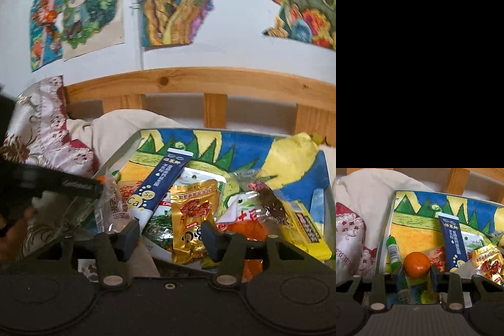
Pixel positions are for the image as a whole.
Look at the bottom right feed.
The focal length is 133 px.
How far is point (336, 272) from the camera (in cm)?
13.1
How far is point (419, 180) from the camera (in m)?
0.312
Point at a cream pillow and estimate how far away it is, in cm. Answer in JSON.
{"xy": [358, 197], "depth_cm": 22.3}
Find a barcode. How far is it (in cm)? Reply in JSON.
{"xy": [393, 253], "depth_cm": 19.5}
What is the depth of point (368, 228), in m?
0.216
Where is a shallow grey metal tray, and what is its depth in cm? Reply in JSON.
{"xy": [385, 226], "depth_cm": 22.6}
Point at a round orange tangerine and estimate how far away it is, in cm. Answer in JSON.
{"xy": [417, 264], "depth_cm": 14.0}
